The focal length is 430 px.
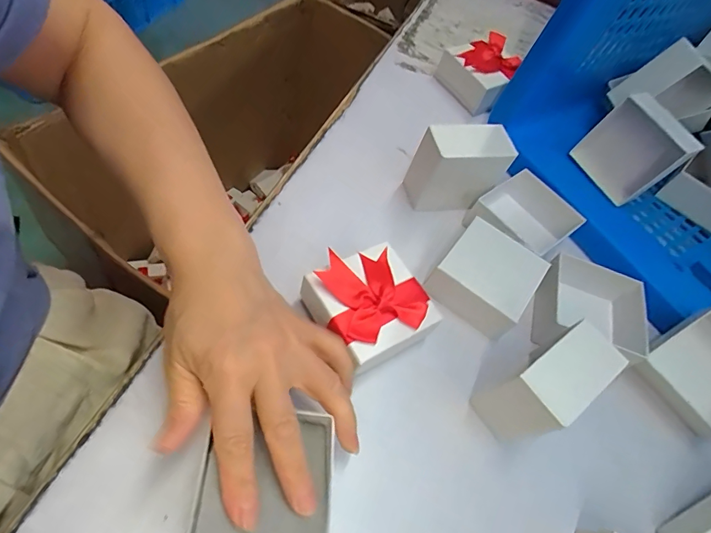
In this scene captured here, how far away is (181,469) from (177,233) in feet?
0.45

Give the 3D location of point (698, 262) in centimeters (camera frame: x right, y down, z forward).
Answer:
(30.0, -0.3, 39.5)

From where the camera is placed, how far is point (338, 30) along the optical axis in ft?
3.02

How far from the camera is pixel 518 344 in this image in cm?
33.5

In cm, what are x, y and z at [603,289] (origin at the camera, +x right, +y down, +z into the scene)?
(20.2, 1.9, 36.3)

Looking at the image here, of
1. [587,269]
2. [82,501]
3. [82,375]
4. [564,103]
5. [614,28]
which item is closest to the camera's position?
[82,501]

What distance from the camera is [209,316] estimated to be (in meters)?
0.23

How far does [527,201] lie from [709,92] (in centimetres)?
18.1

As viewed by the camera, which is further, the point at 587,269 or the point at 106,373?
the point at 587,269

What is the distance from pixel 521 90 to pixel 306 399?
1.290 ft

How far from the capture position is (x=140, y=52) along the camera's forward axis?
0.28 m

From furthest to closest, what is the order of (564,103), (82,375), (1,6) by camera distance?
(564,103), (82,375), (1,6)

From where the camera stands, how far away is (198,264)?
24.2 cm

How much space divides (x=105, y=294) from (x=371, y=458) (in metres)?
0.30

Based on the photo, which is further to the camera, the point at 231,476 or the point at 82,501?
the point at 82,501

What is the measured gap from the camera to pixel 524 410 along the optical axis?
25.4 cm

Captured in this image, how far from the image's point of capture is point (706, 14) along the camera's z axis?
17.09 inches

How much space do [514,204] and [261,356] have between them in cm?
29.5

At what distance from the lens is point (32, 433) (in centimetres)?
26.7

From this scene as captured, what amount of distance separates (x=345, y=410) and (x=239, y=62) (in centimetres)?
113.9

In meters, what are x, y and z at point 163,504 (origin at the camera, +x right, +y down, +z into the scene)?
(-0.106, 0.131, 0.231)

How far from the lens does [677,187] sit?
1.379 ft

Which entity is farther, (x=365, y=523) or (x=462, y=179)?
(x=462, y=179)
